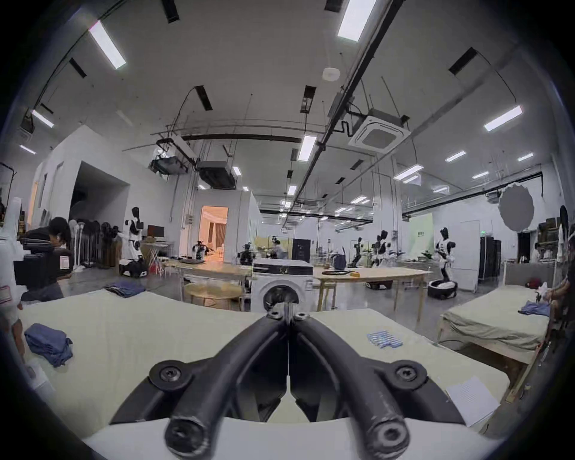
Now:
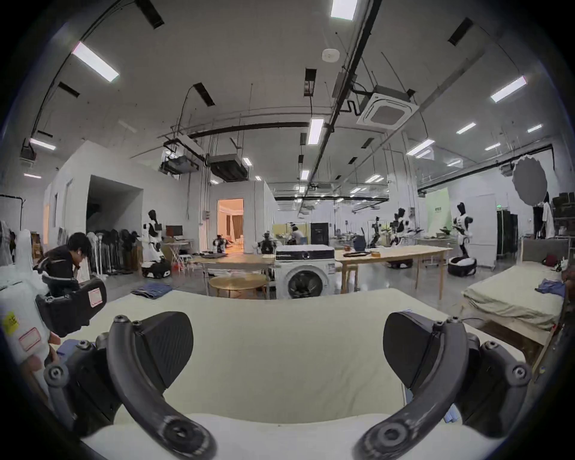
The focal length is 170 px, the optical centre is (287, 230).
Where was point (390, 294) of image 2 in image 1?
[367, 315]
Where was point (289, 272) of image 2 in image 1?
[266, 285]
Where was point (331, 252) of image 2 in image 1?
[310, 268]
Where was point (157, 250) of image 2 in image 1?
[136, 248]
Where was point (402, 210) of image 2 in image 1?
[384, 233]
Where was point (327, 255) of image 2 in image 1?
[305, 271]
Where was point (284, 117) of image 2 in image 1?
[279, 131]
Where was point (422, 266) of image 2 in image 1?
[402, 287]
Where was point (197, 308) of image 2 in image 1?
[169, 311]
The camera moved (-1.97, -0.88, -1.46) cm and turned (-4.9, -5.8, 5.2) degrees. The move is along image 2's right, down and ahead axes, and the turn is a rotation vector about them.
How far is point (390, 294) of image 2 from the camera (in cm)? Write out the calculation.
Match in image 1: (367, 315)
Lens distortion: too large to triangulate
Estimated depth ≈ 100.8 cm
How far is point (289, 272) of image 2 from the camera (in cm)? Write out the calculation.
Match in image 1: (266, 285)
Lens distortion: small
Corrected for the turn = (266, 285) rotated by (4.9, 5.8, -5.2) degrees = (288, 270)
Parallax in y = 270 − 272 = -2 px, too small to triangulate
Estimated depth ≈ 161.9 cm
